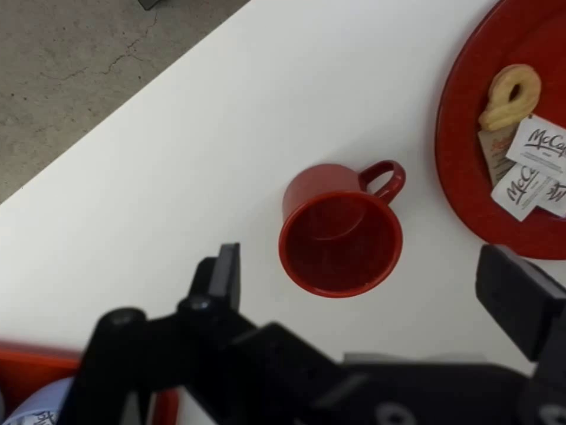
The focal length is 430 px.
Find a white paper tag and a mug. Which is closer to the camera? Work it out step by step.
White paper tag: pixel (546, 146), depth ≈ 34.8 cm
Mug: pixel (341, 236), depth ≈ 39.7 cm
Depths: 34.8 < 39.7
Closer: white paper tag
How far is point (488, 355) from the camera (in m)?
0.465
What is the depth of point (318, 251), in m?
0.381
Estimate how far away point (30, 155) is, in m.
1.260
